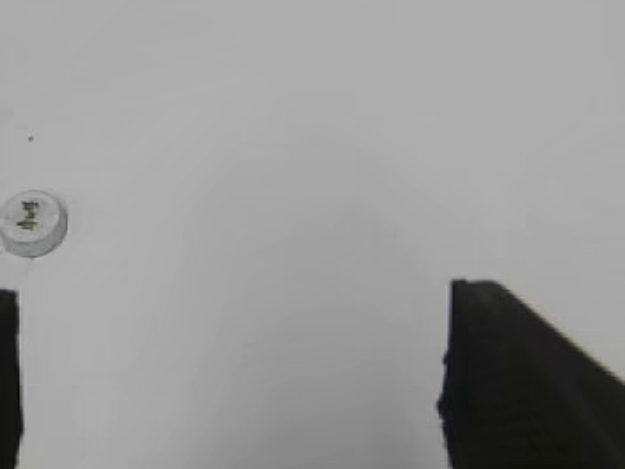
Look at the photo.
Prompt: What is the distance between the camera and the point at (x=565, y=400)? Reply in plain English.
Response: Estimated at 9.1 centimeters.

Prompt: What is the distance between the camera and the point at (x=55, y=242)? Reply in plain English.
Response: Estimated at 39.6 centimeters.

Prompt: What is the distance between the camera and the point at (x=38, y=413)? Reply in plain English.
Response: Estimated at 35.8 centimeters.

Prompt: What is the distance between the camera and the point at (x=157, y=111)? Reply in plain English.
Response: Estimated at 44.1 centimeters.

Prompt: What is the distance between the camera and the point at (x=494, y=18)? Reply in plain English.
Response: Estimated at 48.8 centimeters.

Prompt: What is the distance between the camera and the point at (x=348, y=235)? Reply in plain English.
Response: Estimated at 41.0 centimeters.

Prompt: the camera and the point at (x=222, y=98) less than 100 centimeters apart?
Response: Yes

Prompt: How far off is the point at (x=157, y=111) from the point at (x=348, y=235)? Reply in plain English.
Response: Just about 12.0 centimeters.

